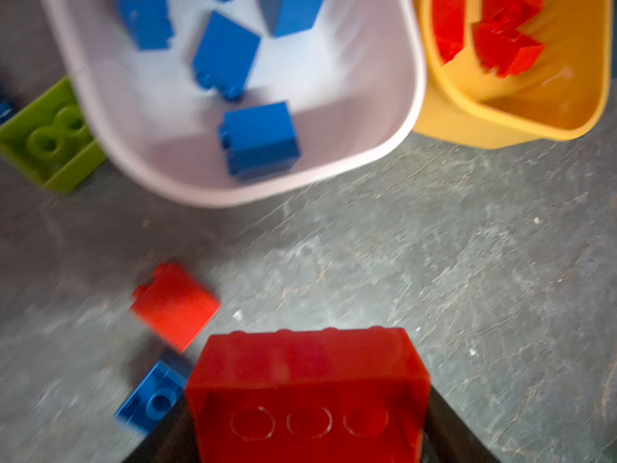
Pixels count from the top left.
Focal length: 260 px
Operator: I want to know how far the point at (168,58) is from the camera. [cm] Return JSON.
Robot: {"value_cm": 16.6}
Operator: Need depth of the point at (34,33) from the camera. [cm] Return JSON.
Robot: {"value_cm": 14.9}
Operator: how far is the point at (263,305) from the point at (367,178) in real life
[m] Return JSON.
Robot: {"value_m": 0.120}
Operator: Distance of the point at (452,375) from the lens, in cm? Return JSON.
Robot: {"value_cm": 22.7}
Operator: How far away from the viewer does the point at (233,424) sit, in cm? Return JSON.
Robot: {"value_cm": 6.7}
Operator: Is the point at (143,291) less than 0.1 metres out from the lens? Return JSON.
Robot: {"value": false}
